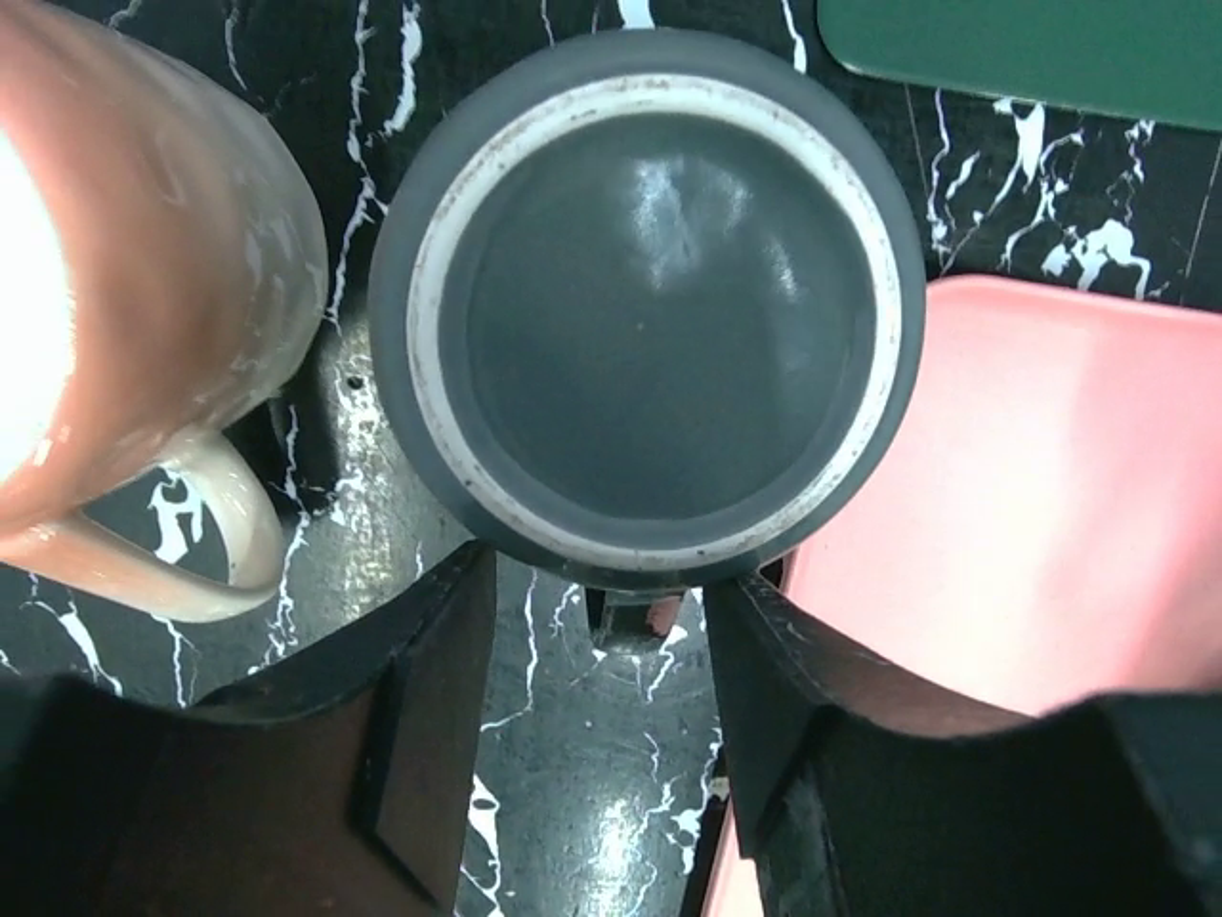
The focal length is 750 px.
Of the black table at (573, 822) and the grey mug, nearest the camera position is the grey mug.
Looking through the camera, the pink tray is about 211 mm away.
